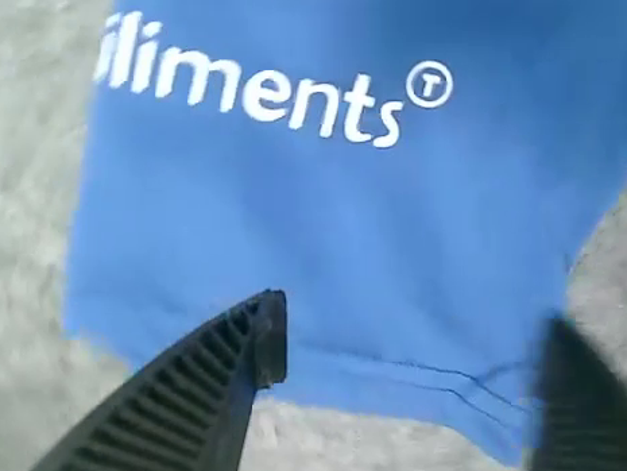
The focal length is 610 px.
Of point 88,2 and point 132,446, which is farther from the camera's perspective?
point 88,2

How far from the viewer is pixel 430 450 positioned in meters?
0.220

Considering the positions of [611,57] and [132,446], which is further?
[611,57]

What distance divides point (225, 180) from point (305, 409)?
0.287ft

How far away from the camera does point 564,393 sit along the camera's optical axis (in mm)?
99

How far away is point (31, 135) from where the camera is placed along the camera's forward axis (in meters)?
0.211

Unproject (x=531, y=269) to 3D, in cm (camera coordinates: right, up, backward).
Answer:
(7.1, -1.1, -19.7)

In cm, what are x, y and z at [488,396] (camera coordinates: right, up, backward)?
(6.0, -5.5, -21.1)

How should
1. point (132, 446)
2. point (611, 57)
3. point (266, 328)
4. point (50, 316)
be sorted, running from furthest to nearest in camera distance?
point (50, 316) > point (611, 57) > point (266, 328) > point (132, 446)

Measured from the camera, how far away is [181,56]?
0.197 m

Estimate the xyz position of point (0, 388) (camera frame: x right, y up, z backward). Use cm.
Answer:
(-12.0, -5.8, -24.0)

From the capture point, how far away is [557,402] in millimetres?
98

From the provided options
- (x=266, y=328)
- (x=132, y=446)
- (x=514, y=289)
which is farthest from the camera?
(x=514, y=289)

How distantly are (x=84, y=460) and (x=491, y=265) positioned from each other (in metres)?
0.146

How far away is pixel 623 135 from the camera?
0.597 ft

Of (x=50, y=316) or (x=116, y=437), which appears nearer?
(x=116, y=437)

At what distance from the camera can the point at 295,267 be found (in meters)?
0.209

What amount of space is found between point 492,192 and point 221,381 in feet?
0.393

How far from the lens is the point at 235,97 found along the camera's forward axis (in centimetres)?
19.7

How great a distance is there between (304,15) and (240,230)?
73 mm

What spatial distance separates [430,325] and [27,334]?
14.8 cm

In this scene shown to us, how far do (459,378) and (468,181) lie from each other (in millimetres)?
69

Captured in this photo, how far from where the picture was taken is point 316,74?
192 mm
